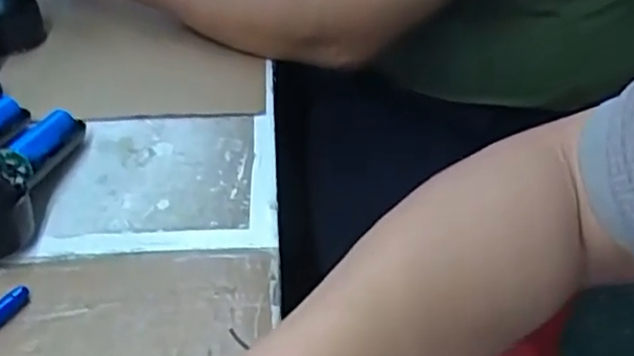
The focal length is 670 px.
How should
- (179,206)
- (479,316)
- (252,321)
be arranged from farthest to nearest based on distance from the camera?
(179,206) > (252,321) > (479,316)

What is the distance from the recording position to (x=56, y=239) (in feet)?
1.480

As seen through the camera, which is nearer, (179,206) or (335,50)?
(179,206)

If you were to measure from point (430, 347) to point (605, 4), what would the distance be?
500 millimetres

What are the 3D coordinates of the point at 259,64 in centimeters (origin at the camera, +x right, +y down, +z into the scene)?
(-5.4, -10.7, 62.7)

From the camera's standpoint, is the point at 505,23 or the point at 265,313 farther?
the point at 505,23

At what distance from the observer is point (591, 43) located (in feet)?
2.363

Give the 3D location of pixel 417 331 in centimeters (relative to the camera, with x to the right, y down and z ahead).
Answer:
(4.4, 6.8, 30.1)

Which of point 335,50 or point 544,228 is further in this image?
point 335,50

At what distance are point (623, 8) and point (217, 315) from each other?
53.4 centimetres

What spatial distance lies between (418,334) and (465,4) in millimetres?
414

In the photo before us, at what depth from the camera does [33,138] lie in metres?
0.473

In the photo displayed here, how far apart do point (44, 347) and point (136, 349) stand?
0.053 metres

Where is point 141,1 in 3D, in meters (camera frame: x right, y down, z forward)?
(-0.172, -0.172, 0.646)

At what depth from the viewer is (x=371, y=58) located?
2.078 feet

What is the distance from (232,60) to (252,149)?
0.153 meters

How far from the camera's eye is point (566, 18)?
26.89 inches

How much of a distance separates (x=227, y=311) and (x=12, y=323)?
0.129 m

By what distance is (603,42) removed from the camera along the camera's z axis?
0.727 m

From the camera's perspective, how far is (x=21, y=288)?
1.324ft

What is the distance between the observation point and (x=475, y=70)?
731mm

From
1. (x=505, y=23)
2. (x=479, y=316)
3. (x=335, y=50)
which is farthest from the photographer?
(x=505, y=23)

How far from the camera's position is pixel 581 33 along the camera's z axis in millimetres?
704
